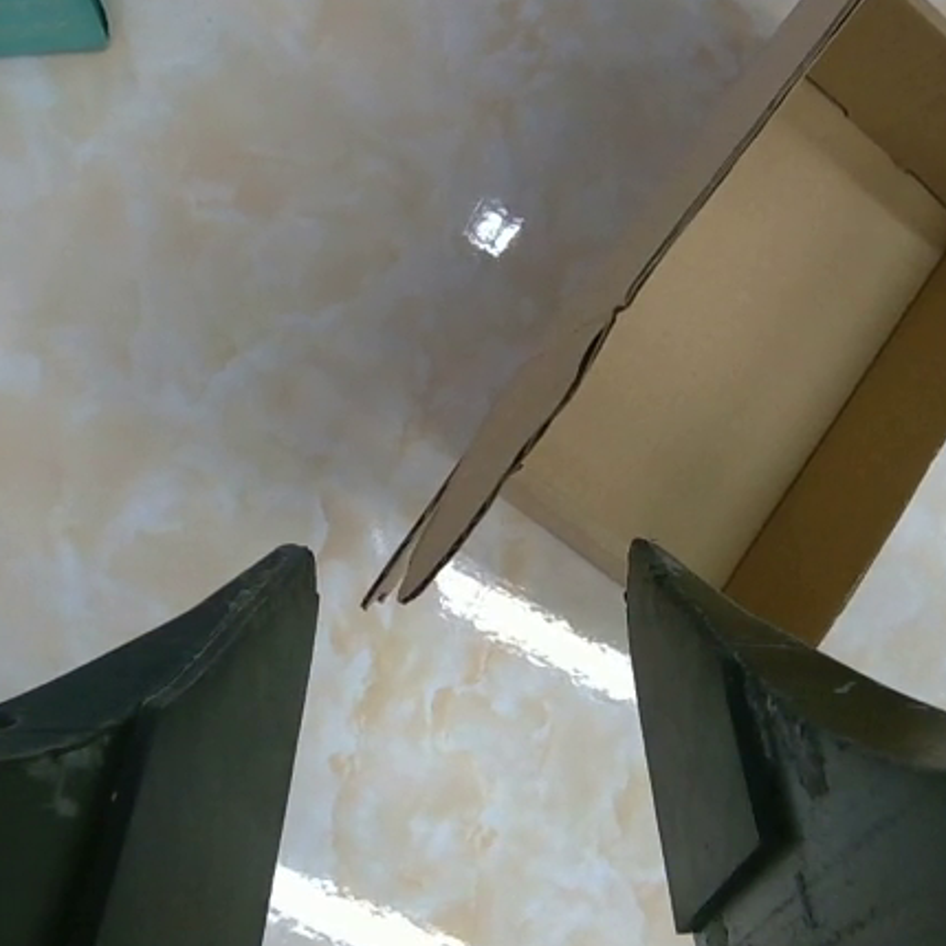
[request] Would you say the box near column 746, row 401 is less than 7.9 cm from the gripper's fingertips? Answer yes or no.
[reply] no
